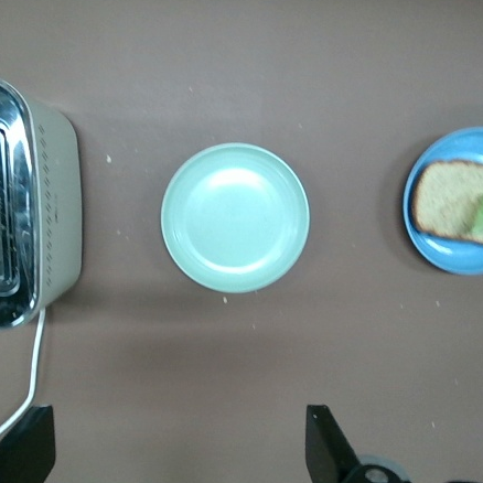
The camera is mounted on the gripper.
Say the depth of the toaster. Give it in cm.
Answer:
39.7
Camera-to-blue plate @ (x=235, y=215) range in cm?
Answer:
58.7
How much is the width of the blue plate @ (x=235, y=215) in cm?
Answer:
19.9
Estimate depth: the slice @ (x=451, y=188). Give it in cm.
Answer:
57.8
